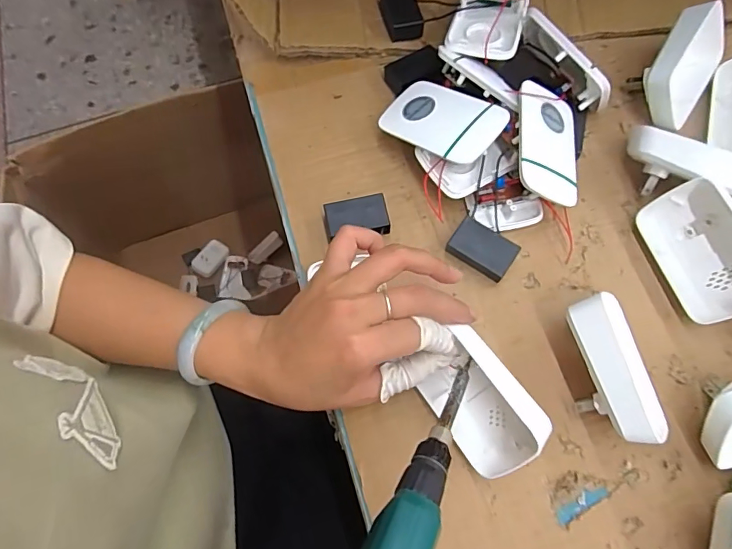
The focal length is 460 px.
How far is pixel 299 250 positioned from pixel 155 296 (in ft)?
0.363

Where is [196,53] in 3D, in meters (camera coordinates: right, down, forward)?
(-0.520, -0.678, 1.408)

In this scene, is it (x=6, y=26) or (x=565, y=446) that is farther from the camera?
(x=6, y=26)

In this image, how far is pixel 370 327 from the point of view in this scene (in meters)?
0.257

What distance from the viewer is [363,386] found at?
28.6 centimetres

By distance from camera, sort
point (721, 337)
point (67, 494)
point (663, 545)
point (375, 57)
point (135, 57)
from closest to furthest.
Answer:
point (67, 494)
point (663, 545)
point (721, 337)
point (375, 57)
point (135, 57)

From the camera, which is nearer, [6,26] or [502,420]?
[502,420]

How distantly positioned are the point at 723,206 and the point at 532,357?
176 millimetres

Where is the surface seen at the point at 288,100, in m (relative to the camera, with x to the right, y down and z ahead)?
(-0.070, -0.157, 0.414)

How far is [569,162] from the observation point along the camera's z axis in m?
0.353

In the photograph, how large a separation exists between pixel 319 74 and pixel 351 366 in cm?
28.9

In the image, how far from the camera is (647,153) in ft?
1.109

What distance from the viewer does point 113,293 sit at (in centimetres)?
31.3

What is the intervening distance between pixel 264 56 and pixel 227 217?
32.23 inches

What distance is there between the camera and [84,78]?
136.7cm

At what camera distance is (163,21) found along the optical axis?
1.427m

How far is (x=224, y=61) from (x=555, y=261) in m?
1.385

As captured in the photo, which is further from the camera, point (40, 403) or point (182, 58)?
point (182, 58)

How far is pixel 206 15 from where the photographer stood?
4.590 ft

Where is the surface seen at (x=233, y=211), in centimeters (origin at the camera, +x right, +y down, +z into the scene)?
(-34.6, -16.3, 119.9)

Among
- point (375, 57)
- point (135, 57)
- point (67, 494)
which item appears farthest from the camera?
point (135, 57)

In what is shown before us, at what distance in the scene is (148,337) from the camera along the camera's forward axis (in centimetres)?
31.2

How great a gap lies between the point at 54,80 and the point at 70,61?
75 millimetres
